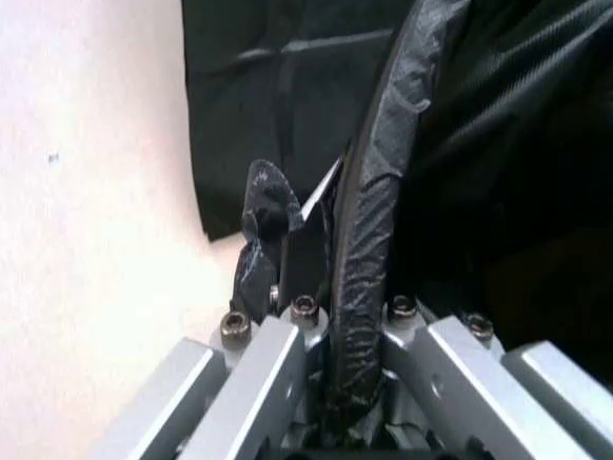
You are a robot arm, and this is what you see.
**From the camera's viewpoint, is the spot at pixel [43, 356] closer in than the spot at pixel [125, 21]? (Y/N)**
N

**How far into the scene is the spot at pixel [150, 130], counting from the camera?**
11.4 inches

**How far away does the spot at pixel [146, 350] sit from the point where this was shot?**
13.5 inches

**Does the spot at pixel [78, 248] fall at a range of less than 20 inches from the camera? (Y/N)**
Y

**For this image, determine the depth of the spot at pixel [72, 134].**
10.6 inches

